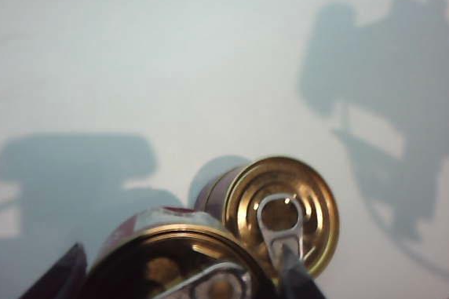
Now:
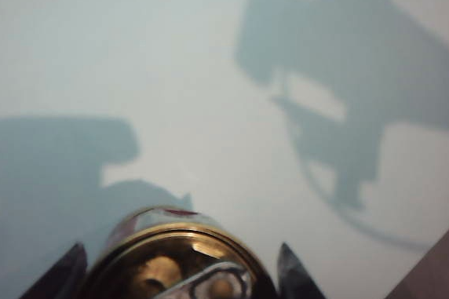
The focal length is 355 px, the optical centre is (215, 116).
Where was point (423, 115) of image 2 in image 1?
out of view
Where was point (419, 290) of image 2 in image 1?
out of view
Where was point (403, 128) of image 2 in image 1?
out of view
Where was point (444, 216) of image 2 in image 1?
out of view
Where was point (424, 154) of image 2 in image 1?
out of view
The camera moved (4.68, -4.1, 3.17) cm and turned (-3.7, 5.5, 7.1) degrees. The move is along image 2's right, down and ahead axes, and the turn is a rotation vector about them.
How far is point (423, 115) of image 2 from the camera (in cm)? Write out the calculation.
In image 1: out of view, so can't triangulate
Depth by eye ≈ 27.6 cm
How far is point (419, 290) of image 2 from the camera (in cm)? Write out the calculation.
In image 1: out of view, so can't triangulate
Depth by eye ≈ 24.0 cm
